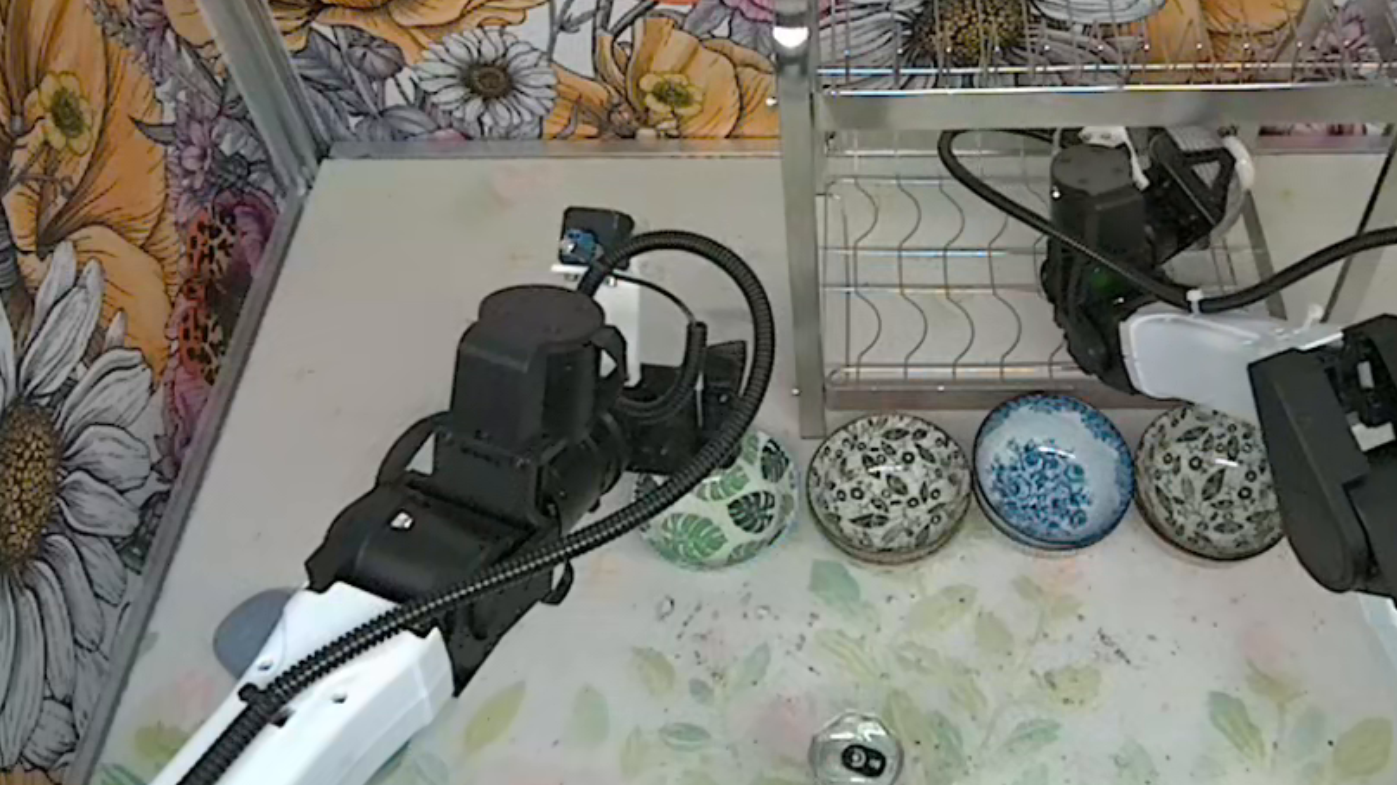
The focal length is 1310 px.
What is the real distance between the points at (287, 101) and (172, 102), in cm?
14.0
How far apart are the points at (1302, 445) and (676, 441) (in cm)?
32.9
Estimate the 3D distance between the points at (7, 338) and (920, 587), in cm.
62.9
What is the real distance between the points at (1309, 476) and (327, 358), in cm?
77.7
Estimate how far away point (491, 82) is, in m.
1.210
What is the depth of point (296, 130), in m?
1.211
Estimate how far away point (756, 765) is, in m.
0.868
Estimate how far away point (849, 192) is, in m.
1.159
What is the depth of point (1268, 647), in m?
0.924
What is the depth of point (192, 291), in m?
1.072
